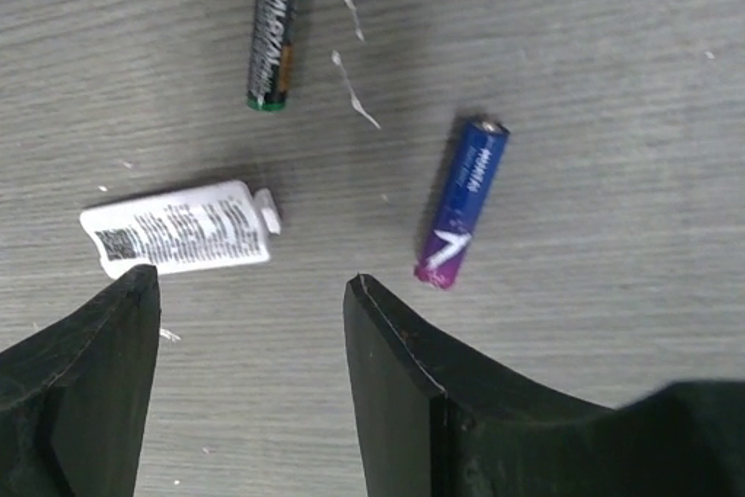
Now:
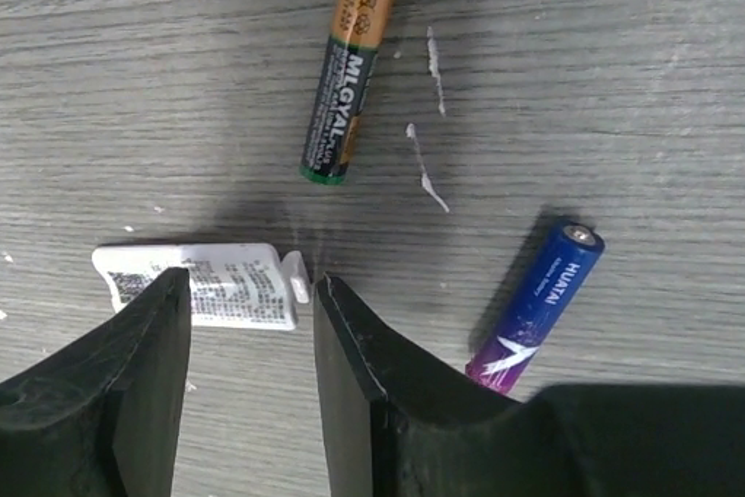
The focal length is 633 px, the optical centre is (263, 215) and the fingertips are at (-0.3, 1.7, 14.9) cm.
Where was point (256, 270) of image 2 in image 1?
[230, 206]
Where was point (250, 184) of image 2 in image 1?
[205, 128]
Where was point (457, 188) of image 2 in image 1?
[382, 105]
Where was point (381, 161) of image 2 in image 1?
[316, 89]
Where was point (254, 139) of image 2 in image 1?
[204, 86]
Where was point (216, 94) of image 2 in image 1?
[167, 49]
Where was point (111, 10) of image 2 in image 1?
out of view
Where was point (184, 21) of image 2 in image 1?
out of view
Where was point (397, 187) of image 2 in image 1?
[332, 111]
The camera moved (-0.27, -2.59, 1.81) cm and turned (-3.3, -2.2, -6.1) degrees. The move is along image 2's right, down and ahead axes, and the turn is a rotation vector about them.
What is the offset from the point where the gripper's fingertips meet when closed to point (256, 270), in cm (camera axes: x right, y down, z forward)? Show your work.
Match in image 1: (230, 206)
Lens distortion: small
With the camera's turn undone = (230, 206) rotated by (3.3, 2.2, 6.1) degrees = (257, 167)
Shift in y = 167 - 270 = -103 px
Pixels from centre = 167 - 215 = -48 px
Depth = (focal length * move down - pixels from centre * move ahead) / shift = (633 * (-2.59) - (-48) * 1.81) / (-103) = (-1639.47 - (-86.88)) / (-103) = -1552.59 / (-103) = 15.1 cm
Right of the camera = (x - centre x) * depth / focal length = (256 - 263) * 15.1 / 633 = -0.2 cm
Down from the camera = (y - centre y) * depth / focal length = (270 - 215) * 15.1 / 633 = 1.3 cm
From the fingertips = (right, down, depth) - fingertips = (-0.2, 1.3, 15.1) - (-0.3, 1.7, 14.9) = (0.1, -0.4, 0.2) cm
Between the fingers? yes
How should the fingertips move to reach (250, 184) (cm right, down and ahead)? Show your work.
Match in image 1: (205, 128)
Lens distortion: small
With the camera's turn undone = (205, 128) rotated by (3.3, 2.2, 6.1) degrees = (241, 86)
Shift in y = 86 - 184 = -98 px
Pixels from centre = 86 - 215 = -129 px
Depth = (focal length * move down - pixels from centre * move ahead) / shift = (633 * (-2.59) - (-129) * 1.81) / (-98) = (-1639.47 - (-233.49)) / (-98) = -1405.98 / (-98) = 14.3 cm
Right of the camera = (x - centre x) * depth / focal length = (250 - 263) * 14.3 / 633 = -0.3 cm
Down from the camera = (y - centre y) * depth / focal length = (184 - 215) * 14.3 / 633 = -0.7 cm
From the fingertips = (right, down, depth) - fingertips = (-0.3, -0.7, 14.3) - (-0.3, 1.7, 14.9) = (0.0, -2.4, -0.6) cm
Between the fingers? no
